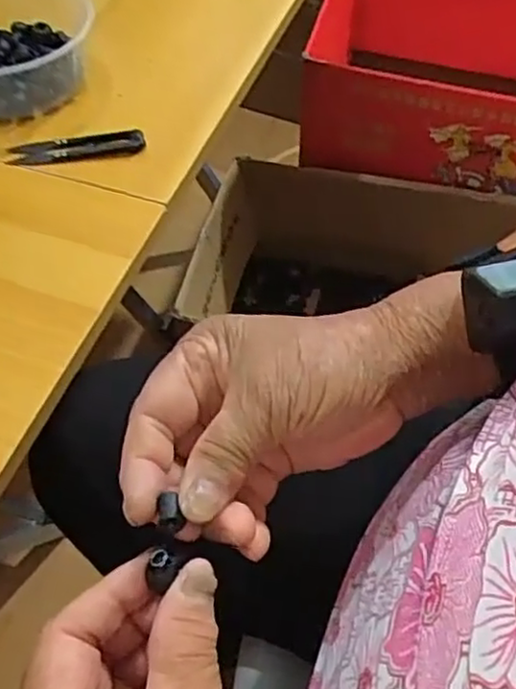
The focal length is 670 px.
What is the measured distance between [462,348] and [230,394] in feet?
0.33

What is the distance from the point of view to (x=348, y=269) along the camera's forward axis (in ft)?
3.56

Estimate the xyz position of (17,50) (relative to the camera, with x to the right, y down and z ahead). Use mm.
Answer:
(-187, -230, 549)

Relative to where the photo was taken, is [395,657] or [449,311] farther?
[449,311]

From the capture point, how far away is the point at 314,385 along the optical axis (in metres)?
0.25

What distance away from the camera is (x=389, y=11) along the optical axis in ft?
3.45

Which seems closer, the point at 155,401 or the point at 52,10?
the point at 155,401

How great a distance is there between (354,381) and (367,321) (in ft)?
0.09

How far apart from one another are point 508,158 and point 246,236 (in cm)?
40.0

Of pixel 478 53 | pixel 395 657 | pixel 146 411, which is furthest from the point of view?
pixel 478 53

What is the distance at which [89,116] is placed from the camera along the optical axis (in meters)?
0.57

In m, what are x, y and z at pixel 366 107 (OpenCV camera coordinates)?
(0.141, -0.303, 0.871)

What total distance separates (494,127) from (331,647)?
71.8cm

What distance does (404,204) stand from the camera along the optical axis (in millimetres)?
949

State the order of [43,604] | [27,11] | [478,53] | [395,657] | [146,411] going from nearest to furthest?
[395,657], [146,411], [27,11], [43,604], [478,53]

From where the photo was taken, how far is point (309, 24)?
1.10 metres

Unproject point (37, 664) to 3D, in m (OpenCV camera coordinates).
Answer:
(-0.072, 0.105, 0.221)

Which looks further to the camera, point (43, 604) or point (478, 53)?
point (478, 53)

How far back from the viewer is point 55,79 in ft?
1.80

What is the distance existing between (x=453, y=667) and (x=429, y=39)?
1081 millimetres

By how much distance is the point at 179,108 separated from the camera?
3.366 ft

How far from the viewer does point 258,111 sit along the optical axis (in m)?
1.32

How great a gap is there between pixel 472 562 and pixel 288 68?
1.15 meters
